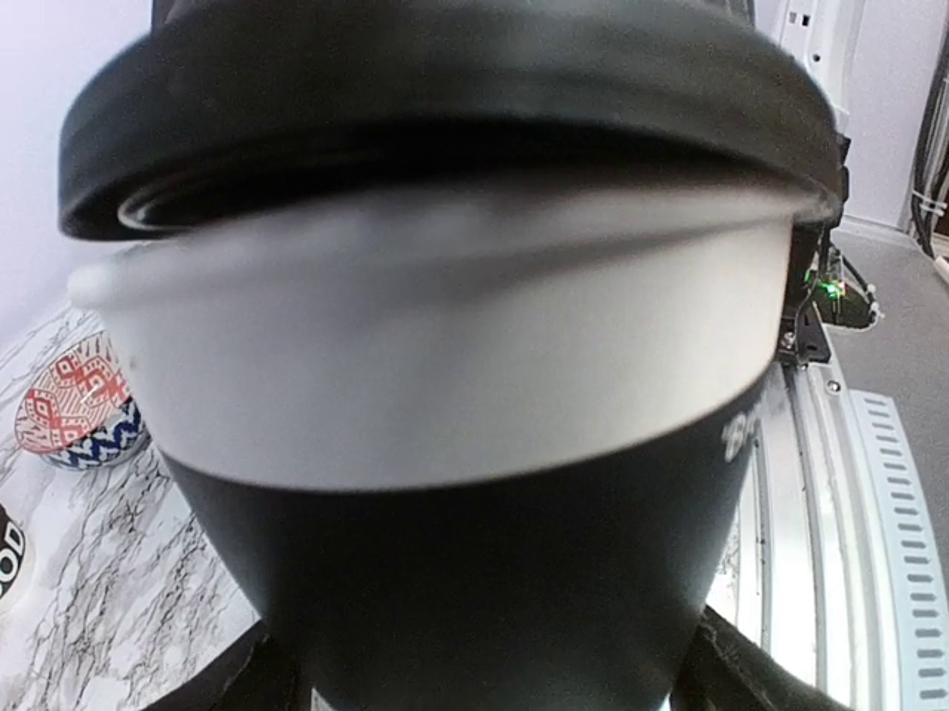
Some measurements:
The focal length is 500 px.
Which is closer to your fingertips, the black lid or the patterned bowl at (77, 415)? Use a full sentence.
Between the patterned bowl and the black lid, the end-of-arm tool is nearest to the black lid.
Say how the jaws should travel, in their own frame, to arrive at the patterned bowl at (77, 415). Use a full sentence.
Measured from the fingertips in the gripper's frame, the patterned bowl at (77, 415) lies 29.4 cm to the left, 6.1 cm down and 17.5 cm forward.
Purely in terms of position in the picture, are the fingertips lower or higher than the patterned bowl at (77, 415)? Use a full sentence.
The fingertips are lower in the picture.
